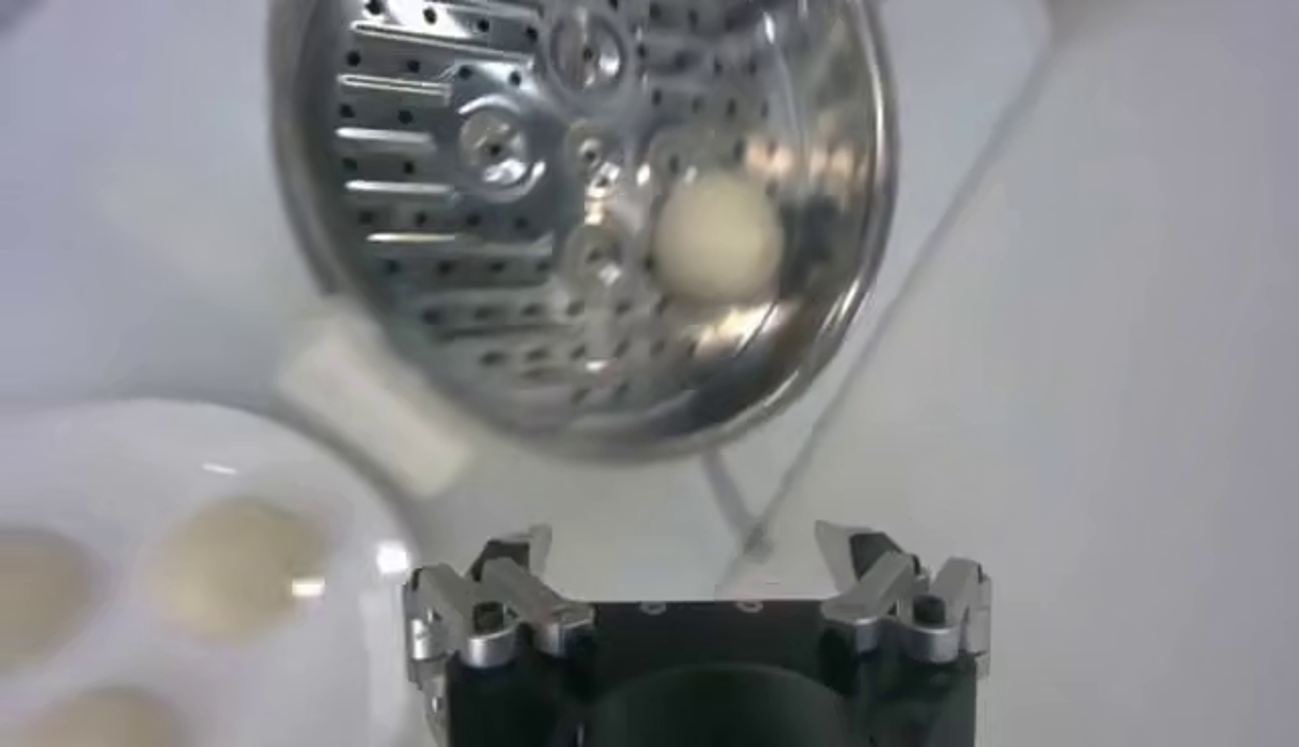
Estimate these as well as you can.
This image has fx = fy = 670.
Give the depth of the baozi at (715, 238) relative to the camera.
Its depth is about 35.6 cm.

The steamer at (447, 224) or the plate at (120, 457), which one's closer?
Going with the steamer.

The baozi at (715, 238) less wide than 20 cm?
Yep.

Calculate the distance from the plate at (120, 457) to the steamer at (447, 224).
roughly 24.5 cm

